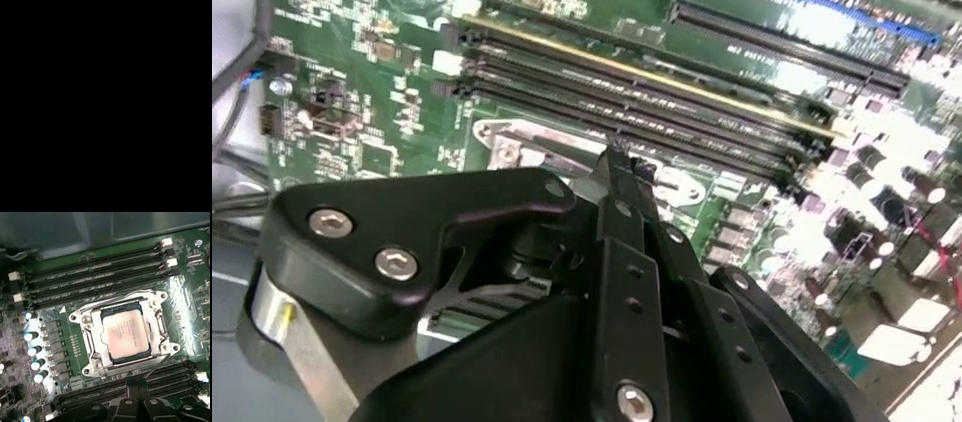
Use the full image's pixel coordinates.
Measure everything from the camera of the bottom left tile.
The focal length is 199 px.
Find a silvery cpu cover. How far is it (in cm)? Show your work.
Location: (97, 349)
Edges: (84, 343), (164, 322)
Span in pixels = √((164 − 84)² + (343 − 322)²) = 83 px
Physical span ≈ 8.2 cm
Depth = focal length × physical span ÷ span in pixels = 199 × 8.2 ÷ 83 = 19.7 cm
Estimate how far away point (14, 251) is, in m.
0.171
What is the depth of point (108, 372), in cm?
19.9
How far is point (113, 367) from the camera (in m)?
0.200
